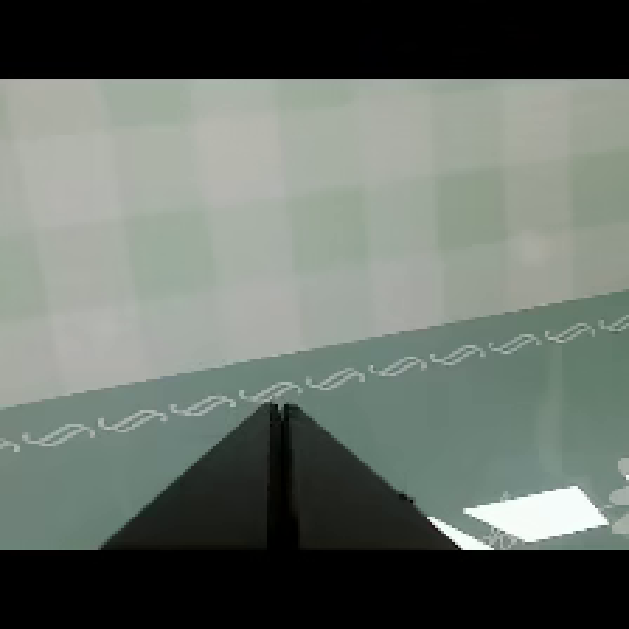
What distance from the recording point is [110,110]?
0.30 metres

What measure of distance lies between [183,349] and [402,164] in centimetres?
14.3

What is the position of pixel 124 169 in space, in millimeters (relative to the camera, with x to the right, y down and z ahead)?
(-76, -71, 307)

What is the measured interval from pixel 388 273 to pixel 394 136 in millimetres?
69

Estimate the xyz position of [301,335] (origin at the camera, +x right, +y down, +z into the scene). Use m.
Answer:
(0.005, 0.005, 0.343)

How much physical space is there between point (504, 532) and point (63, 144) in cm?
31.8

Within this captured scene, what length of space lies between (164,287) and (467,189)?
0.536 feet

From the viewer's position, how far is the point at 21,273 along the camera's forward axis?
304mm

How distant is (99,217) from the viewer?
0.31 m

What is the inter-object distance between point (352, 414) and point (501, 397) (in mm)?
88

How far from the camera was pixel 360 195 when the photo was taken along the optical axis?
337 mm

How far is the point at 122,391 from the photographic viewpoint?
0.33m

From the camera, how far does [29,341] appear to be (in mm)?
311

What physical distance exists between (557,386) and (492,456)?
5.5cm

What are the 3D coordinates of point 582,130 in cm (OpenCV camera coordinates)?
(15.5, -10.4, 36.0)

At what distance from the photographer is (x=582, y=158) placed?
0.36 meters

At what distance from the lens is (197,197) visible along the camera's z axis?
12.49 inches

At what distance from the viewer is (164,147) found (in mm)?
309
